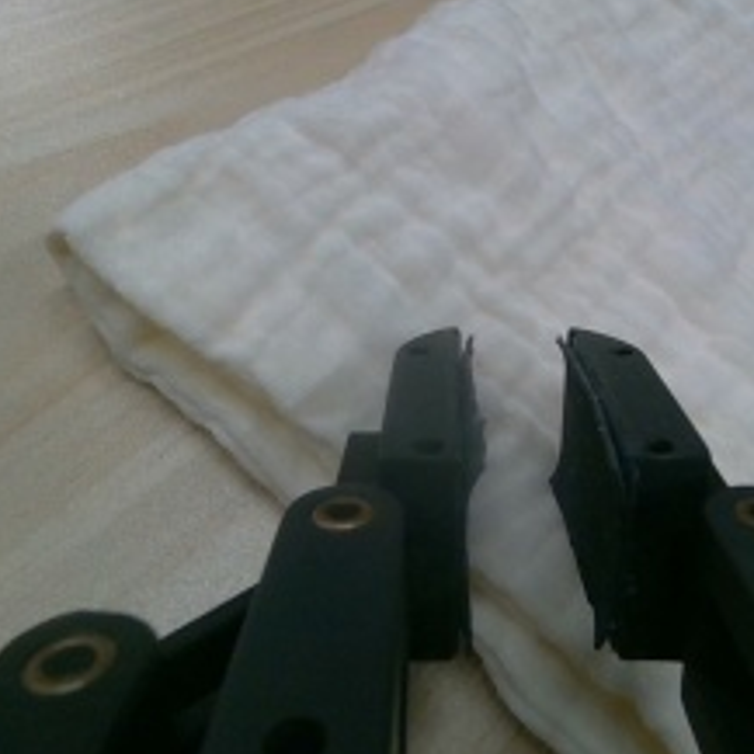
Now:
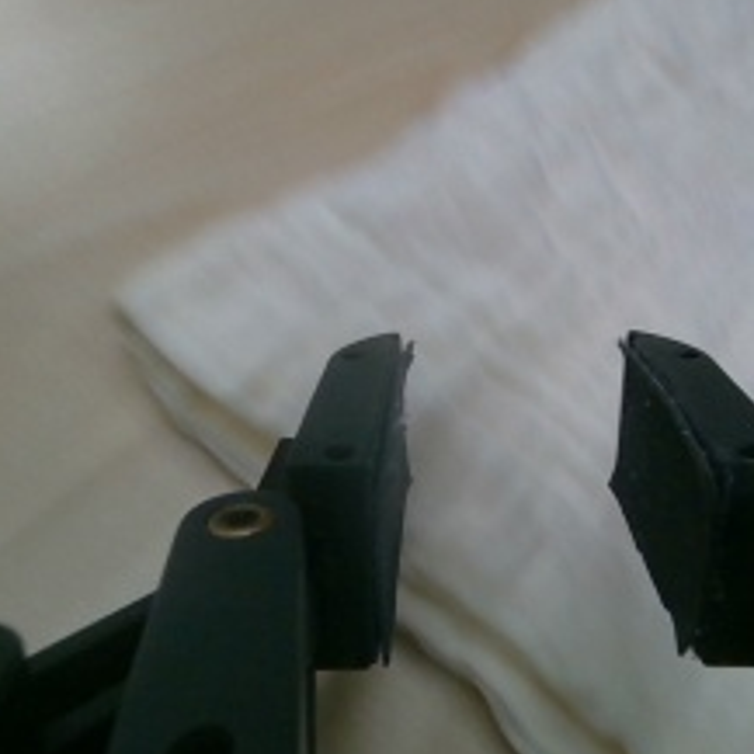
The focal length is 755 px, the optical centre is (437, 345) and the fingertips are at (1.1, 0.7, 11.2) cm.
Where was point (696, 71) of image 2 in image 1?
out of view
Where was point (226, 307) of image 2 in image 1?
[182, 235]
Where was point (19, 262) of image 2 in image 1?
out of view
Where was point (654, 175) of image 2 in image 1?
[651, 92]
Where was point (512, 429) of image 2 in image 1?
[503, 366]
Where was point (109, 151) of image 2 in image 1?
[61, 64]
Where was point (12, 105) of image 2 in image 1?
out of view
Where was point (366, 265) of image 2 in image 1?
[336, 187]
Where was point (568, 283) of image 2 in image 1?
[561, 203]
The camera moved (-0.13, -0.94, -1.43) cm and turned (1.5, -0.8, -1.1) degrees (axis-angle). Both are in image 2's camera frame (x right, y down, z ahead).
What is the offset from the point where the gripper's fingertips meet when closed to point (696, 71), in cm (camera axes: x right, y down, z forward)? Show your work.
Same point in image 1: out of view, so can't triangulate
Depth ≈ 21.5 cm
Right of the camera = (x - centre x) · depth / focal length = (696 - 437) · 21.5 / 755 = 7.4 cm
Down from the camera = (y - centre y) · depth / focal length = (71 - 345) · 21.5 / 755 = -7.8 cm
From the fingertips = (right, down, depth) - fingertips = (7.4, -7.8, 21.5) - (1.1, 0.7, 11.2) = (6.3, -8.5, 10.3) cm
Is that point where the fingertips would close? no
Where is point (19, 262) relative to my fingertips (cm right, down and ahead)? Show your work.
Same point in image 1: out of view, so can't triangulate
Depth ≈ 13.6 cm
Right of the camera = (x - centre x) · depth / focal length = (19 - 437) · 13.6 / 755 = -7.5 cm
Down from the camera = (y - centre y) · depth / focal length = (262 - 345) · 13.6 / 755 = -1.5 cm
From the fingertips = (right, down, depth) - fingertips = (-7.5, -1.5, 13.6) - (1.1, 0.7, 11.2) = (-8.6, -2.2, 2.4) cm
Is that point where the fingertips would close? no
